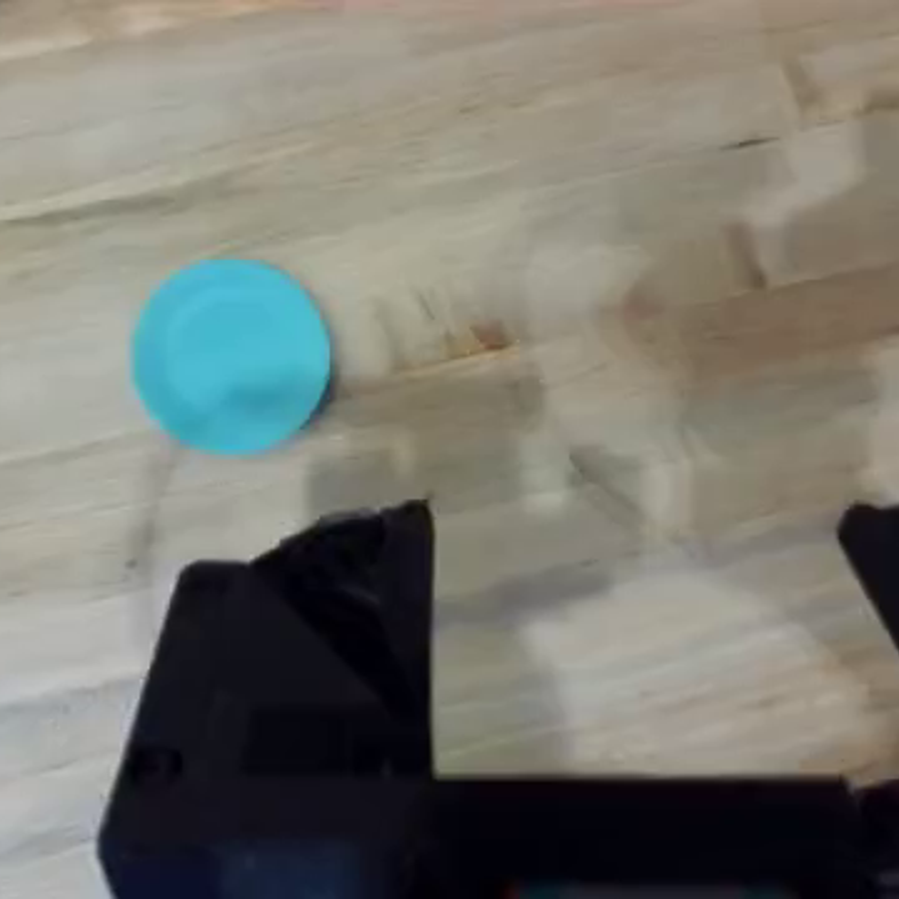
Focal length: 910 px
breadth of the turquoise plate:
11.7 centimetres
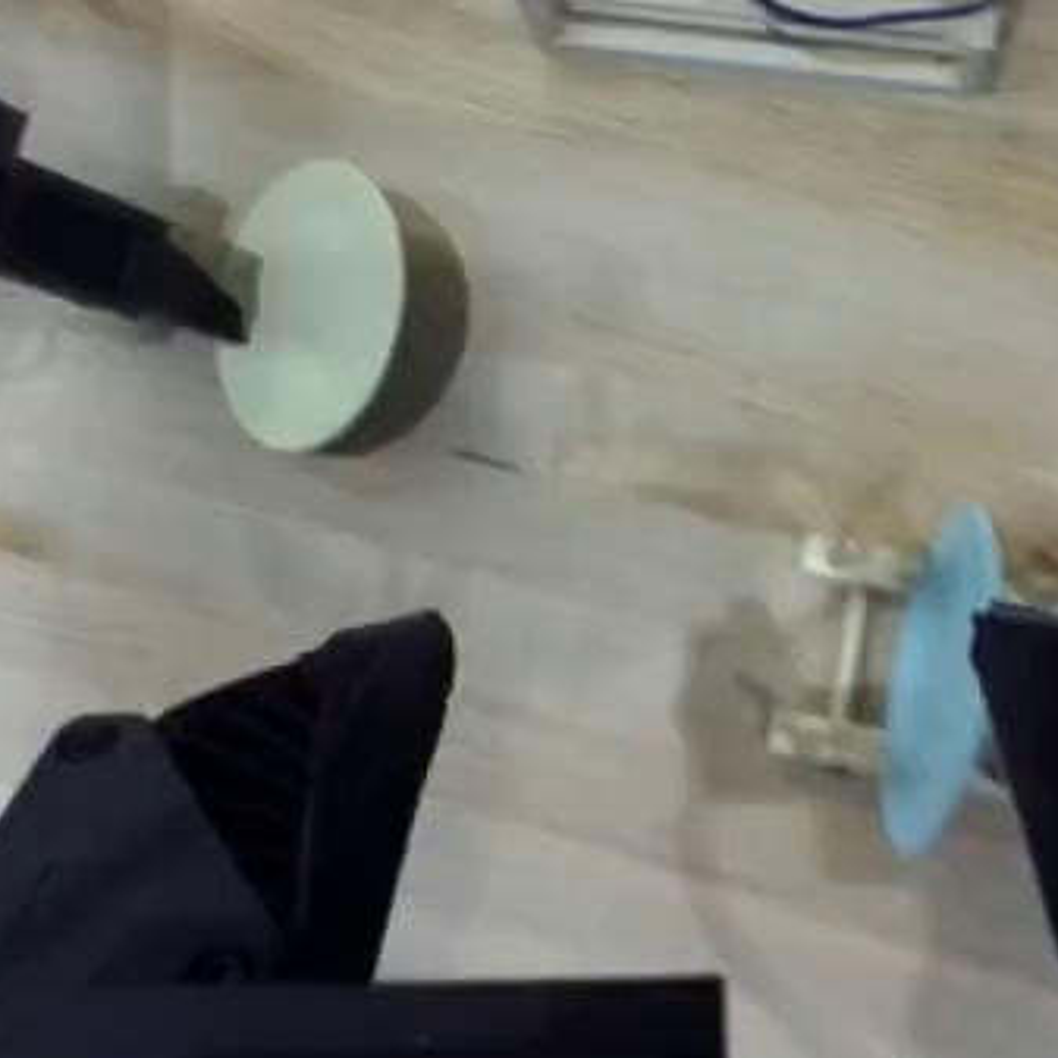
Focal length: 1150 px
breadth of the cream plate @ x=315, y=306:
9.0 centimetres
